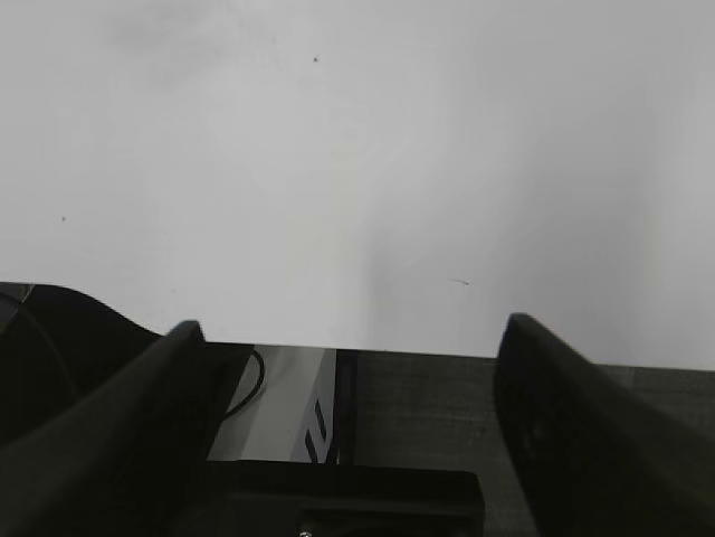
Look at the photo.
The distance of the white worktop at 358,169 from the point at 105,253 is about 12 cm.
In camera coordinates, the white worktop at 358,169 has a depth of 23 cm.
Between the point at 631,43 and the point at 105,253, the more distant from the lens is the point at 105,253.
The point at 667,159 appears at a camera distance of 22 cm.
